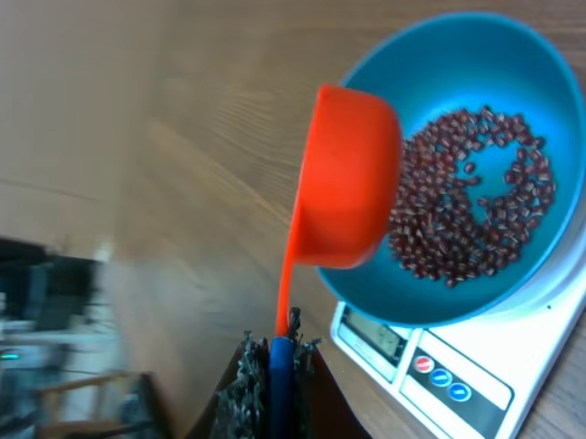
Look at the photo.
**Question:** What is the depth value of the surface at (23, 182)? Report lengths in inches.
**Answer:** 32.3in

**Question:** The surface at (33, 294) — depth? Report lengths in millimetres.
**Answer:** 257mm

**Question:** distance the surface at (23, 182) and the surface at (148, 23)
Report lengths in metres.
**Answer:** 0.423m

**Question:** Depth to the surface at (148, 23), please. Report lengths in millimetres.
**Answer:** 818mm

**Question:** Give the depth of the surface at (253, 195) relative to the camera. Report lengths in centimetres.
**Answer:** 50.9cm

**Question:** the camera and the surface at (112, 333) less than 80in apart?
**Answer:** yes

